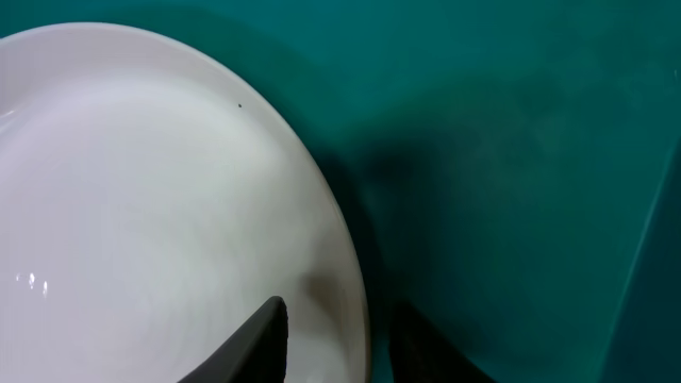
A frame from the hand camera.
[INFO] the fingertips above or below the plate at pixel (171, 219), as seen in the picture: Below.
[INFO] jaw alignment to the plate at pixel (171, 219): Left: 0.058 m, up: 0.011 m.
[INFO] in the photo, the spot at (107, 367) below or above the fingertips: Below.
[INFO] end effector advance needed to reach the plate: 0.034 m.
